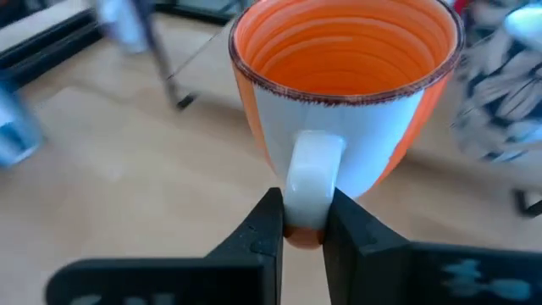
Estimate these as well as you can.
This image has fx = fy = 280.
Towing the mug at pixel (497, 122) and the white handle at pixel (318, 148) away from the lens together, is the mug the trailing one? No
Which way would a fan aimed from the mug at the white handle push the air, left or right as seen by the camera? Left
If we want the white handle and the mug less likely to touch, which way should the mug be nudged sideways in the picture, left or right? Right
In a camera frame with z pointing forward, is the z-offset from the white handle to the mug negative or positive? Positive
